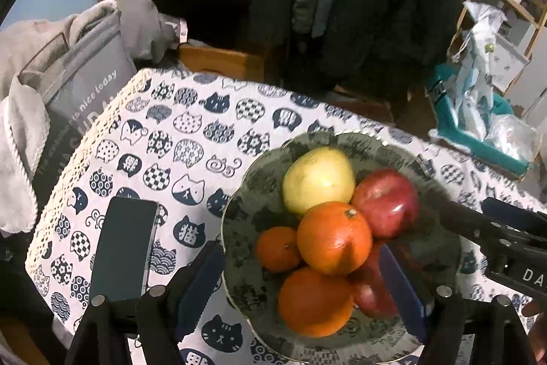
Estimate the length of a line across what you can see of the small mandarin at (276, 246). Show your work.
Physical size ≈ 4.3 cm
Opposite edges: (273, 227), (281, 272)
Size in pixels = √((281 - 273)² + (272 - 227)²) = 46 px
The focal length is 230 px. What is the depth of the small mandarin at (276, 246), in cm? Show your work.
Distance from the camera = focal length × physical size / size in pixels = 230 × 4.3 / 46 = 21.5 cm
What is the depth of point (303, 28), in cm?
41.9
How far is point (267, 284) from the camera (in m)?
0.217
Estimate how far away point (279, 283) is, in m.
0.220
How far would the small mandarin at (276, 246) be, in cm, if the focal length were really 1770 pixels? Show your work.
Distance from the camera = focal length × physical size / size in pixels = 1770 × 4.3 / 46 = 165.5 cm
